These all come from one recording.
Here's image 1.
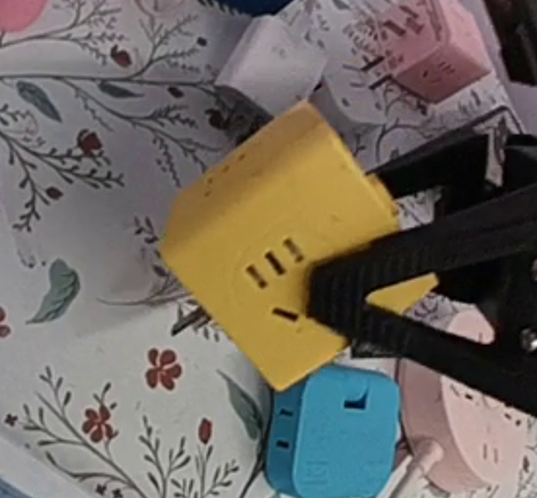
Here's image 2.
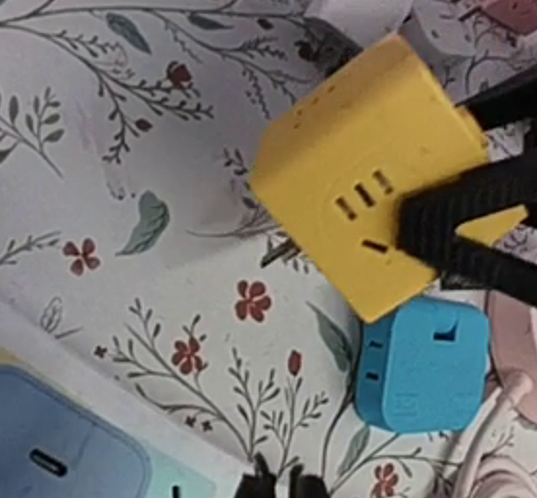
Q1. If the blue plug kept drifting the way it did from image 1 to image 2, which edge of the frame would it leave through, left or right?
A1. right

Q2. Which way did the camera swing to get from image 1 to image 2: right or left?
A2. left

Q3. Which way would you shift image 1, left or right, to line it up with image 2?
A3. right

